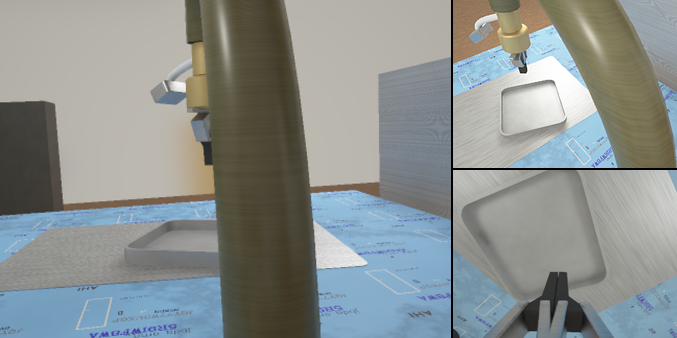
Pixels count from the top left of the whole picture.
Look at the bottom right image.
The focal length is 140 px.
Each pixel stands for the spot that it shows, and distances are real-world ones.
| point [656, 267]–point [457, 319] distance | 464mm |
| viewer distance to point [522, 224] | 236mm |
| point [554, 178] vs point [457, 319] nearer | Point [554, 178] |
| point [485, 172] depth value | 207mm |
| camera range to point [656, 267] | 260mm |
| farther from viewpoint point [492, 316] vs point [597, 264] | Point [492, 316] |
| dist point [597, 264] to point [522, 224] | 147mm |
